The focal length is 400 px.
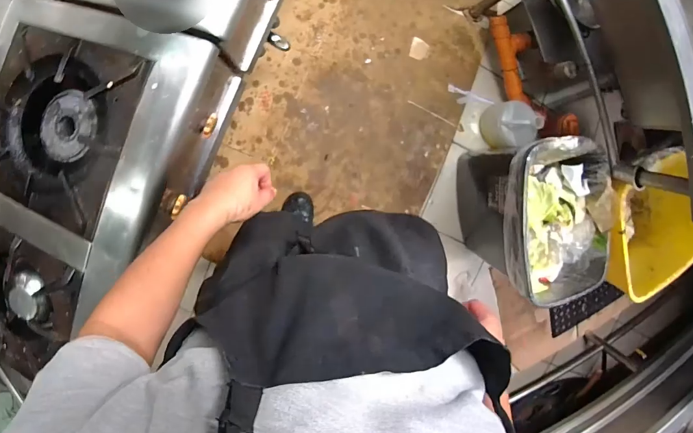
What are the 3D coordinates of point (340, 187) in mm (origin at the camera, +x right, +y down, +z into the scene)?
(-18, -94, 1320)

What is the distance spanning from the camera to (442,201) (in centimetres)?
135.9

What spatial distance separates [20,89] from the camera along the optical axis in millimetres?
503

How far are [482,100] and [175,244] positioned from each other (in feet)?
3.878

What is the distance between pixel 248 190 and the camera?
1.717 ft

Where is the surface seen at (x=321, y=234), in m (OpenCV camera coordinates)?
(-0.042, 0.031, 0.685)

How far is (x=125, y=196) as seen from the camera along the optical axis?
53.6cm

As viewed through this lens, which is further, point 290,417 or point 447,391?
point 447,391

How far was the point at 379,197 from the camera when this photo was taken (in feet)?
4.359

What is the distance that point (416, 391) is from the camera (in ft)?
0.887

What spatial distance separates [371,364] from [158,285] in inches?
9.53

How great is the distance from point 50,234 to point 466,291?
4.214 ft

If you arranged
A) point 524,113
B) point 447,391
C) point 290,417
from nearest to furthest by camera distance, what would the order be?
1. point 290,417
2. point 447,391
3. point 524,113

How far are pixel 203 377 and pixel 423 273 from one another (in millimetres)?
506

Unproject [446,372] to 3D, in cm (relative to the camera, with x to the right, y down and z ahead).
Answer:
(8.5, 12.2, 29.9)

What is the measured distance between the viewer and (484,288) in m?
1.387

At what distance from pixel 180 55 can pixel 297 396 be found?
50.3 cm

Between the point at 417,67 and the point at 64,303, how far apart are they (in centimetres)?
122.1

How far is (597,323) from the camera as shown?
154.2cm

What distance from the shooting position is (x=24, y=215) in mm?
501

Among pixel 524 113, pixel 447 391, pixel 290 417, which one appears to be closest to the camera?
pixel 290 417

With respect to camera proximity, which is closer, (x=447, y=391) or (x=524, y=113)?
(x=447, y=391)
